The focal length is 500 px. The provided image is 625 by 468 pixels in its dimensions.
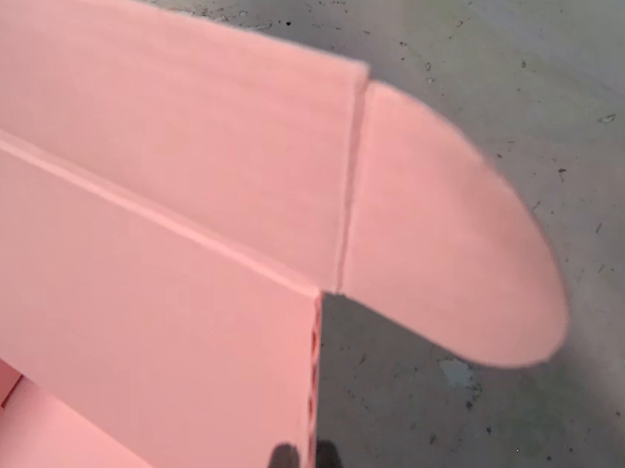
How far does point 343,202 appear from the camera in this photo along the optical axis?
2.92 inches

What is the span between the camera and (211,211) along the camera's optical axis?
0.295 feet

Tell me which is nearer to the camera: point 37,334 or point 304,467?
point 304,467

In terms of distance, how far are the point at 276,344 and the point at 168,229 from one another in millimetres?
30

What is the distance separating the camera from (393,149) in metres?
0.066

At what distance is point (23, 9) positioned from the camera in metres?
0.084

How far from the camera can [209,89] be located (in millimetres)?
74

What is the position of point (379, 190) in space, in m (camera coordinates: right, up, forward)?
(0.009, 0.006, 0.070)

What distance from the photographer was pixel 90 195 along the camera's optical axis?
10.6cm

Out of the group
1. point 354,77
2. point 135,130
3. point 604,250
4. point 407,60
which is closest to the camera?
point 354,77

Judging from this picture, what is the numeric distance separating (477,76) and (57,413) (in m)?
0.252

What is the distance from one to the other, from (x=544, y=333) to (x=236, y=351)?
0.063 metres

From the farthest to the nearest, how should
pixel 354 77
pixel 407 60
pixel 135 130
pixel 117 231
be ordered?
pixel 407 60
pixel 117 231
pixel 135 130
pixel 354 77

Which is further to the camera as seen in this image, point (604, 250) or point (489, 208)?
point (604, 250)

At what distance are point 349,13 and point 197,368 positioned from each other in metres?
0.237

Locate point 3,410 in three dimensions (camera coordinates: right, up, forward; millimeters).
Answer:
(-136, -71, 226)

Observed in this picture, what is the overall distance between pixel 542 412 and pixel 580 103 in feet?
0.462

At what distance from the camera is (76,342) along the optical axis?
0.151 meters

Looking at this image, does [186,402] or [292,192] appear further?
[186,402]

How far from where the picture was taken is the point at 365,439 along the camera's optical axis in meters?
0.204

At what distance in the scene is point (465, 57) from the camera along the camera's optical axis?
27.1cm

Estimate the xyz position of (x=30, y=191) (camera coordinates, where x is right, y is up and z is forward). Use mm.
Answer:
(-67, 10, 118)

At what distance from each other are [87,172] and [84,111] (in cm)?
1.5
